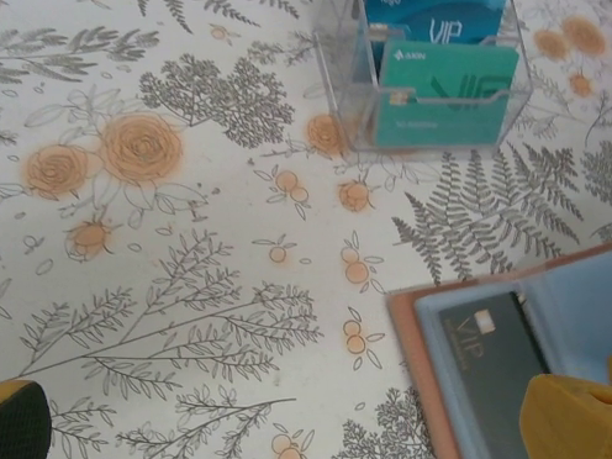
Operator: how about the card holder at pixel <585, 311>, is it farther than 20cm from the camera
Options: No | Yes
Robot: Yes
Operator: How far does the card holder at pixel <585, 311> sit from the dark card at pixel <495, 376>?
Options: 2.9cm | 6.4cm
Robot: 6.4cm
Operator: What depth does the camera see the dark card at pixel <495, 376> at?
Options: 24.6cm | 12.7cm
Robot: 24.6cm
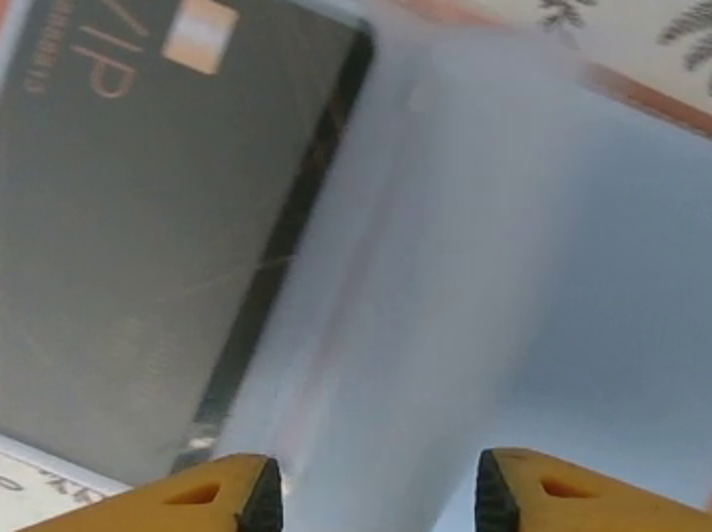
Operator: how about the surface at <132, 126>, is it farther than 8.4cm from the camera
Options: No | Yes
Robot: Yes
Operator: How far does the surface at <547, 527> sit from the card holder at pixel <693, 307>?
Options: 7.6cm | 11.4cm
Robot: 7.6cm
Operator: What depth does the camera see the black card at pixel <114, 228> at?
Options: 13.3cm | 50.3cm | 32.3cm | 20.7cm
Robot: 13.3cm
